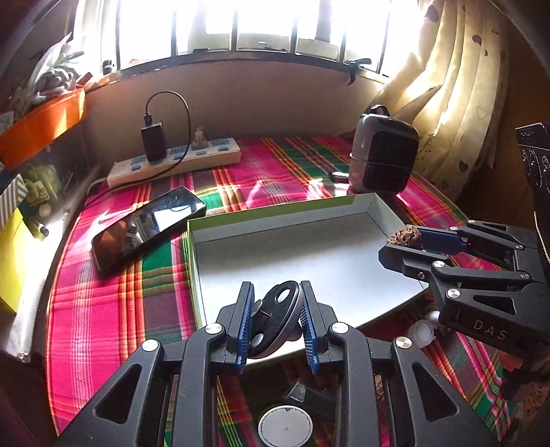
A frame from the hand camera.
> Please report the distance between the lens and the spot at x=306, y=271.
Options: 40.0 cm | 21.5 cm
21.5 cm
> Estimate the distance from the camera to the spot at x=130, y=386.
Options: 2.1 cm | 4.4 cm
4.4 cm
> In this picture, how far from the camera is the spot at x=158, y=161?
Options: 50.2 cm | 20.9 cm | 77.7 cm | 32.4 cm
32.4 cm
> Depth of the spot at x=372, y=284 from the viewer?
Options: 40.0 cm | 20.8 cm | 10.8 cm | 76.8 cm
20.8 cm
> Is the spot at x=337, y=262 farther from the camera than the spot at x=423, y=112?
Options: Yes | No
No
> Where along the depth axis is the spot at x=286, y=372, counting from the camera?
Options: 8.3 cm | 14.4 cm | 4.7 cm | 25.2 cm
14.4 cm
